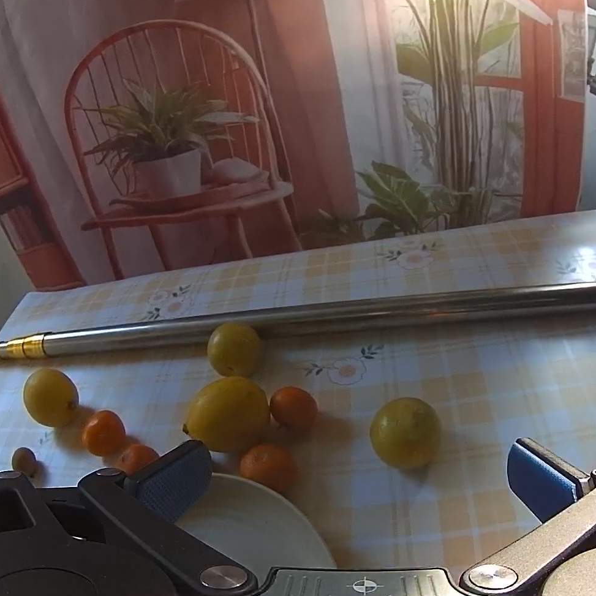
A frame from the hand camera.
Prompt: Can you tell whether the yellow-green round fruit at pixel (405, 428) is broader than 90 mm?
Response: no

